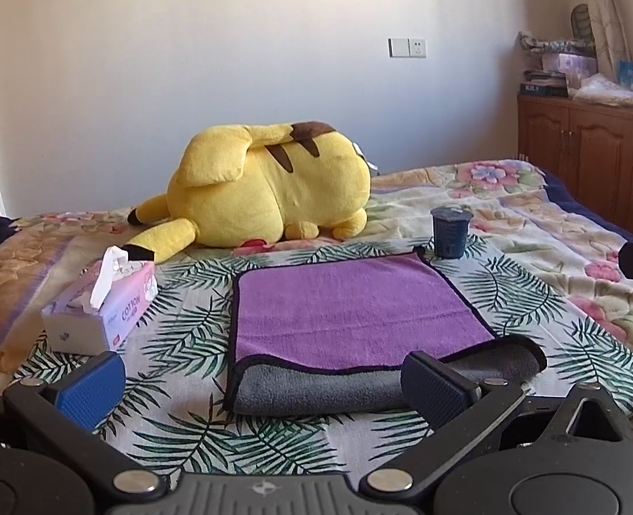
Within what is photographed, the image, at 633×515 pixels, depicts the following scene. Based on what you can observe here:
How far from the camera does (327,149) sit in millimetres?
791

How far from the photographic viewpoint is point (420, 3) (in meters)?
1.623

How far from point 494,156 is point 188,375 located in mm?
1935

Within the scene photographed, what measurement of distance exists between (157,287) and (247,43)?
1378 mm

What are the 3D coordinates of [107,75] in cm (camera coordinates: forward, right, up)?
(152.4, -85.4, 76.8)

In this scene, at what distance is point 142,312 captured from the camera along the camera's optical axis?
50.7cm

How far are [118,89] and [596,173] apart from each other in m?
1.970

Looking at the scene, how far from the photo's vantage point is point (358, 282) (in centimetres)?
58.1

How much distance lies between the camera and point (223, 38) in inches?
61.52

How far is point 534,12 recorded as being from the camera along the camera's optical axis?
5.524 feet

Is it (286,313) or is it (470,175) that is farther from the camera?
(470,175)

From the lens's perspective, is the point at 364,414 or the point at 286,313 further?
the point at 286,313

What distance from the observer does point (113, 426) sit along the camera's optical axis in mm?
316

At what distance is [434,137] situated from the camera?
6.109 feet

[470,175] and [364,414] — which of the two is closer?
[364,414]

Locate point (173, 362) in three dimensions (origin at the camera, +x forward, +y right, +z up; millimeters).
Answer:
(416, -146, -109)

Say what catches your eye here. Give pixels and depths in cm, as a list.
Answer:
- bed (609,335): 42.2 cm
- palm-leaf sheet (193,318): 51.2 cm

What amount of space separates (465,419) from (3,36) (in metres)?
2.133
